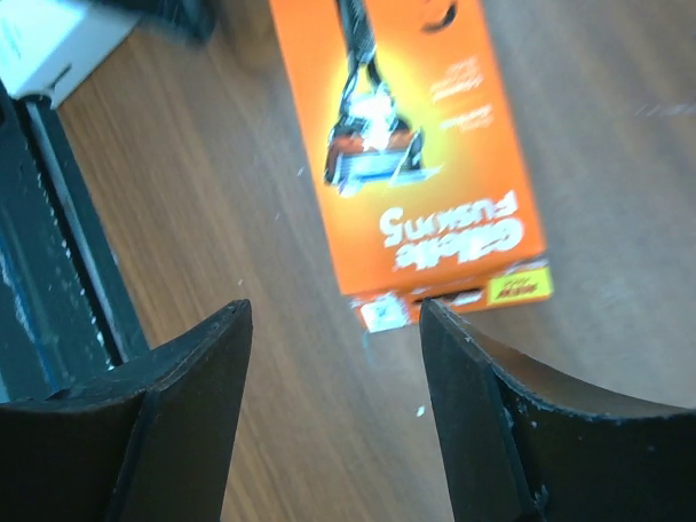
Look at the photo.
**Is the white box at x=46, y=36 further left than the gripper is? True or false?**
True

**What is the distance between the camera and the white box at x=46, y=36? Report lengths in mm.**
About 284mm

**is the orange pack at x=429, y=215 more right than the gripper fingers
True or false?**
True

**How far in the gripper's pointing direction does the orange pack at x=429, y=215 lie beyond the fingertips? Report lengths in mm.**
About 70mm

